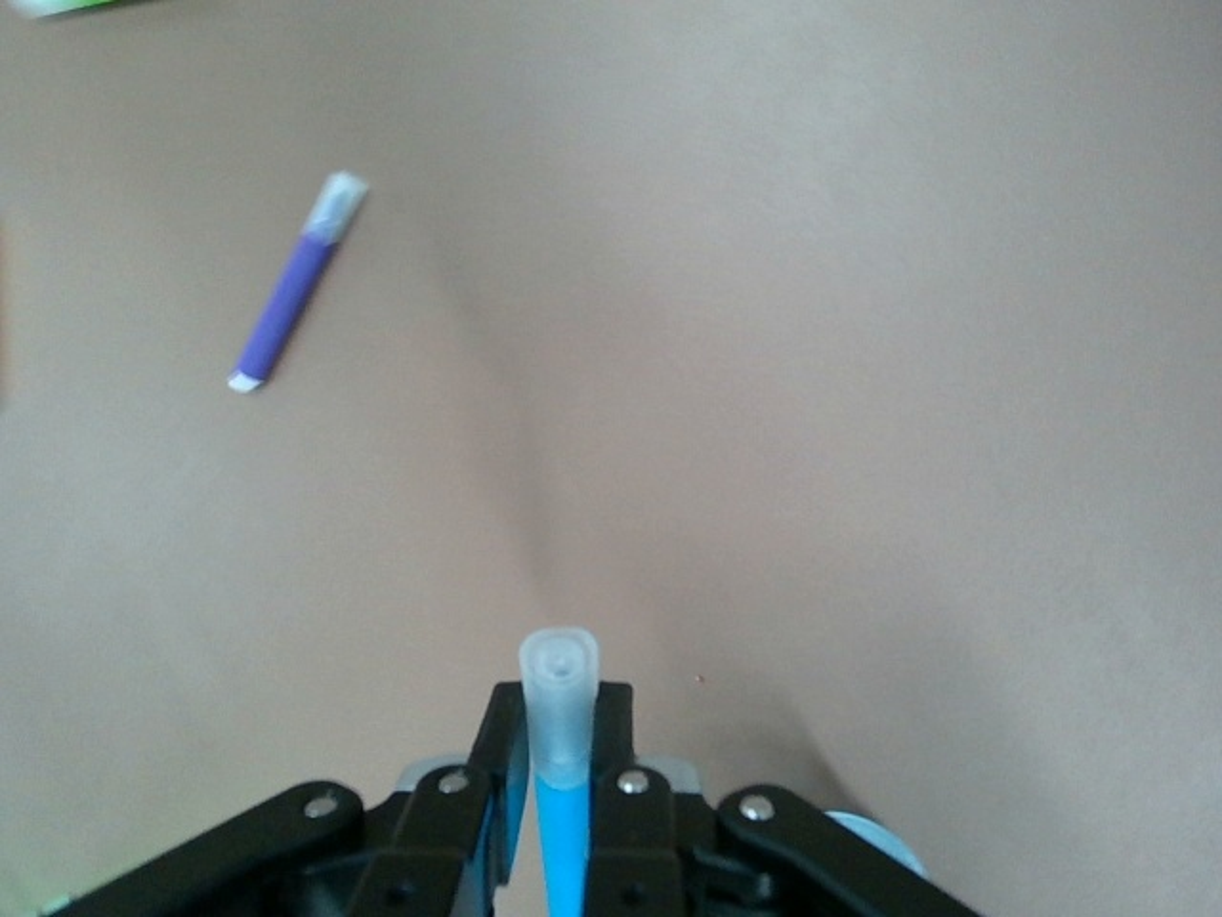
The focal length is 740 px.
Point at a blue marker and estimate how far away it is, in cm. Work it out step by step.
Pixel: (340, 195)
Endpoints: (243, 392), (351, 175)
Size in pixels = sqrt((351 - 243)^2 + (392 - 175)^2) = 242 px
Actual size ≈ 13.4 cm
Distance = focal length * actual size / size in pixels = 740 * 13.4 / 242 = 41.0 cm
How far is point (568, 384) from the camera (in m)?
0.362
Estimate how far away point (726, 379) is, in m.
0.339
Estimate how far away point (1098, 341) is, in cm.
29.3
